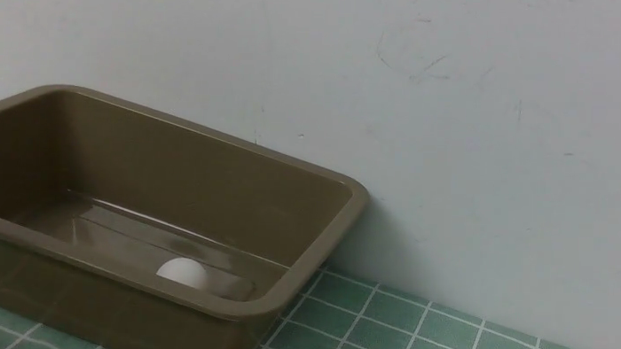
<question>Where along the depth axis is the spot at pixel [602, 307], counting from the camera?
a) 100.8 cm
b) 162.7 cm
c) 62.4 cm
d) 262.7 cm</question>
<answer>c</answer>
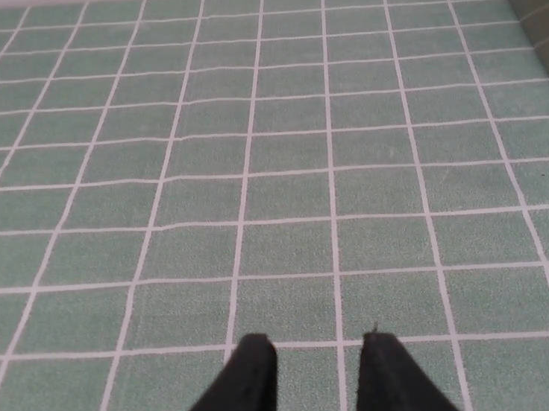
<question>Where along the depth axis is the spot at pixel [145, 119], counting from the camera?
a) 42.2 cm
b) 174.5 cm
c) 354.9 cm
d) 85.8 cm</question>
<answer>a</answer>
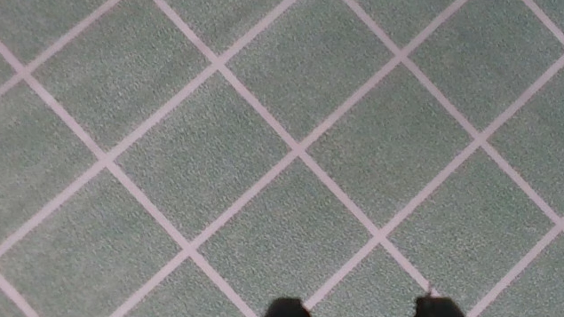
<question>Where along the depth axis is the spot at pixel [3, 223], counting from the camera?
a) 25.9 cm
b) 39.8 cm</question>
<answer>a</answer>
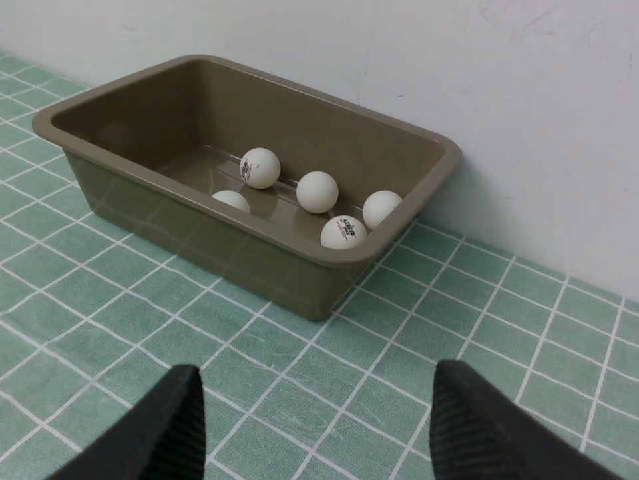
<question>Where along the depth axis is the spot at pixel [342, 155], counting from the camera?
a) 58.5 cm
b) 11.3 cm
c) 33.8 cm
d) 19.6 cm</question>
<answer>a</answer>
